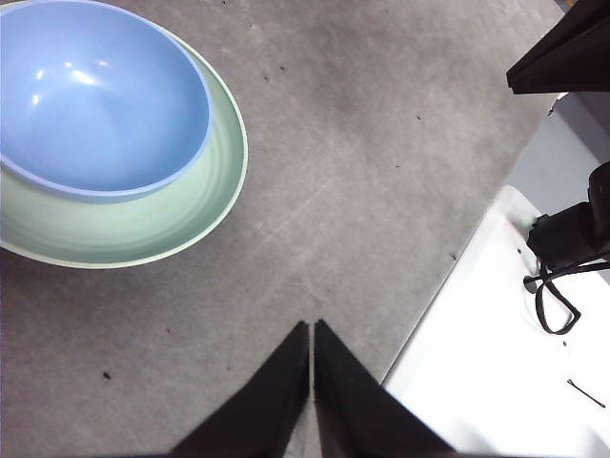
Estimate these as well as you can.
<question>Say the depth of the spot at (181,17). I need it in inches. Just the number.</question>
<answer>15.0</answer>
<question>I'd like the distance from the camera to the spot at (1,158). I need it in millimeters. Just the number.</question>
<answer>230</answer>
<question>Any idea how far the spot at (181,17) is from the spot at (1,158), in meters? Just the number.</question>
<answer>0.217</answer>
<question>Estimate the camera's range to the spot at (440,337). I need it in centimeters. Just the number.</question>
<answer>39.3</answer>
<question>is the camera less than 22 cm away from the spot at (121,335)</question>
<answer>no</answer>
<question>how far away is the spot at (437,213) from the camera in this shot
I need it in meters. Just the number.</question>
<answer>0.450</answer>
